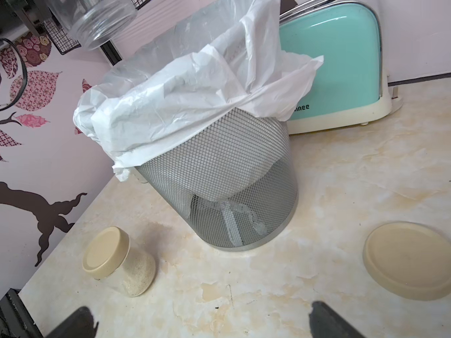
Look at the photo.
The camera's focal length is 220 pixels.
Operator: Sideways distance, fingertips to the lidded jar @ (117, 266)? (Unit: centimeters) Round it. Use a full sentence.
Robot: I need to move sideways to line up with the lidded jar @ (117, 266), and the move is 14 cm to the left.
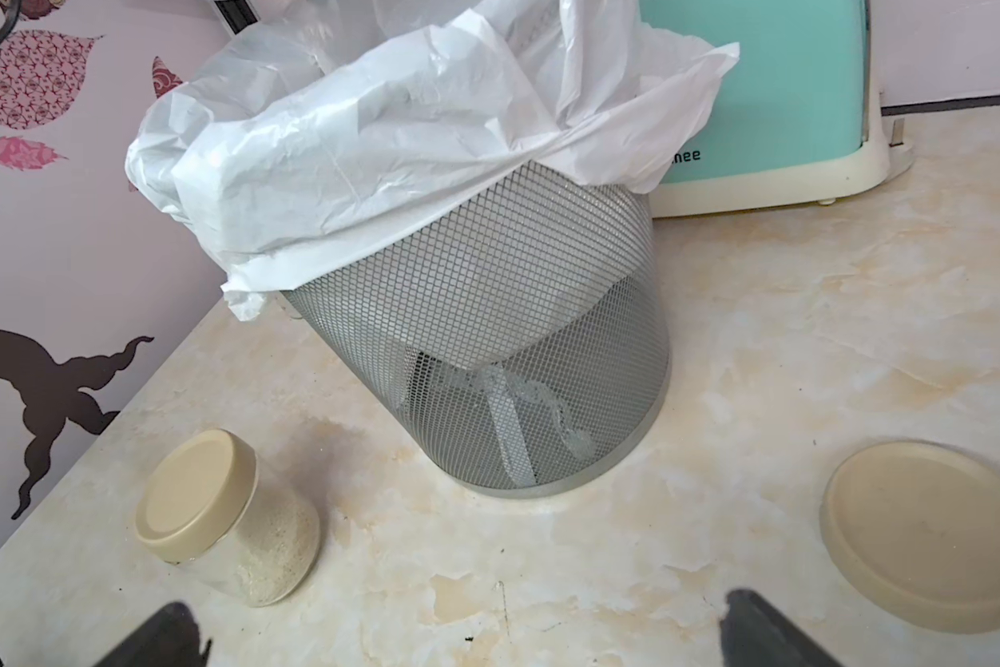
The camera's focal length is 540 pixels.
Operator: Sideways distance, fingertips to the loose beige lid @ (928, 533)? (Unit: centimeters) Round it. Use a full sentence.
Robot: I need to move sideways to line up with the loose beige lid @ (928, 533), and the move is 23 cm to the right.
